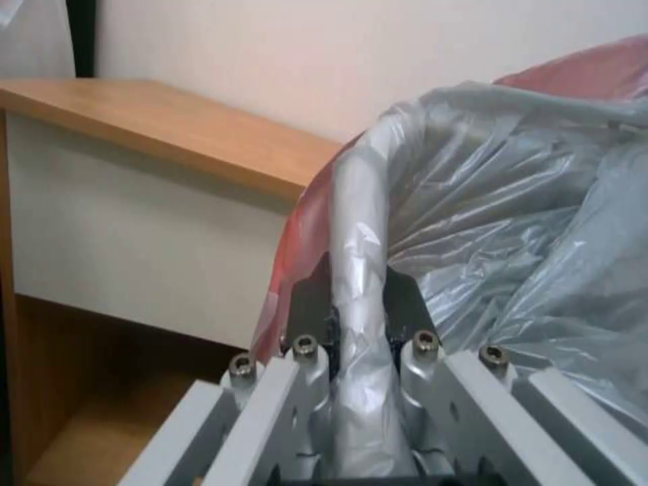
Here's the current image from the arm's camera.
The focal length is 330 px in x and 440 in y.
depth at the point at (294, 67) (centimeters)	64.3
the point at (371, 219) depth (from camera) (centimeters)	12.4
distance from camera to the point at (538, 225) (centimeters)	16.9
the point at (318, 311) depth from viewpoint (centimeters)	11.8
sensor-to-point at (493, 257) distance (centimeters)	17.1
